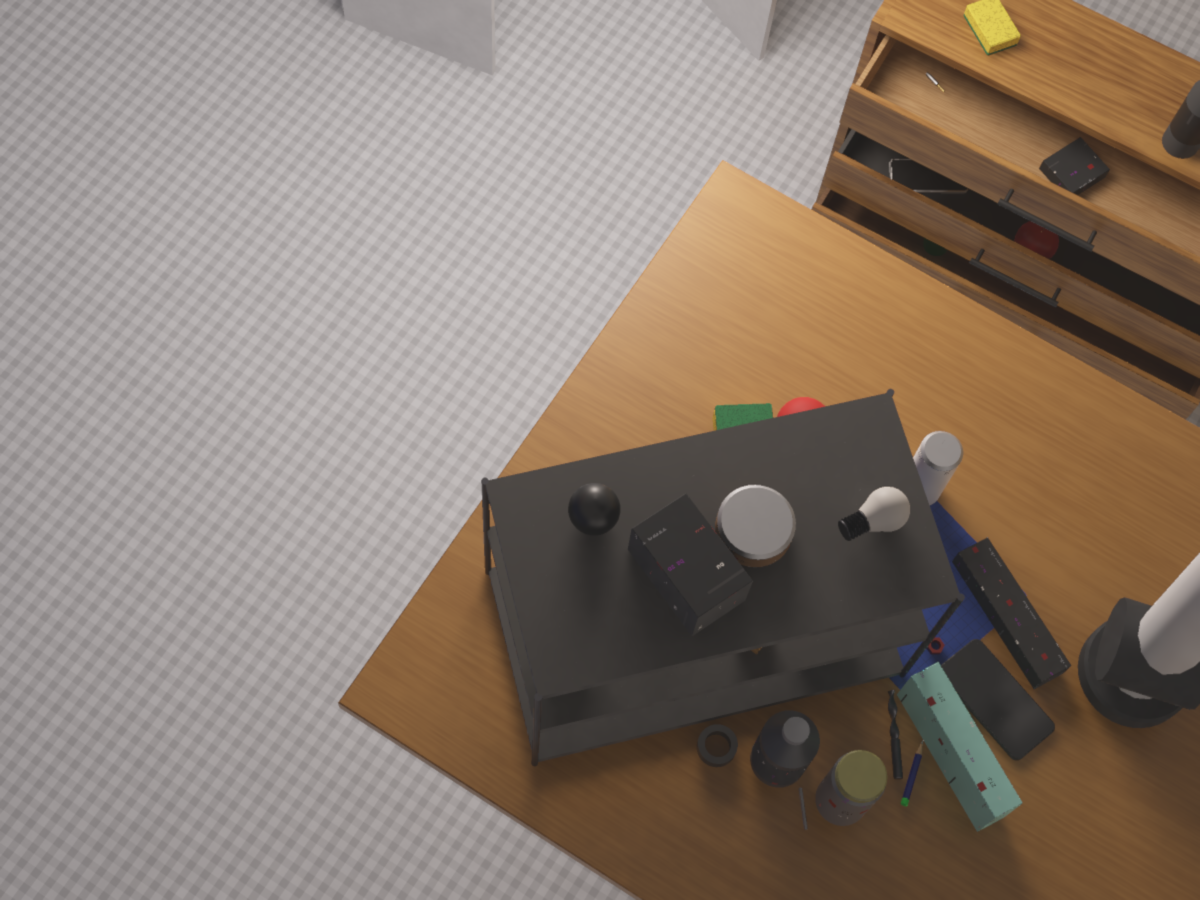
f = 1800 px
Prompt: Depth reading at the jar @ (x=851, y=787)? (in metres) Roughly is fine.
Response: ~2.0 m

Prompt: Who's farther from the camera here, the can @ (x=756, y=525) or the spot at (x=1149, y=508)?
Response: the spot at (x=1149, y=508)

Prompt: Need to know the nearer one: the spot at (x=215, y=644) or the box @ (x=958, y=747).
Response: the box @ (x=958, y=747)

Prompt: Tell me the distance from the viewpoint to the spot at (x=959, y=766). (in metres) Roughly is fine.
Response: ~2.1 m

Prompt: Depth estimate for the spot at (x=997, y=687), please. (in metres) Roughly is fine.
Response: ~2.2 m

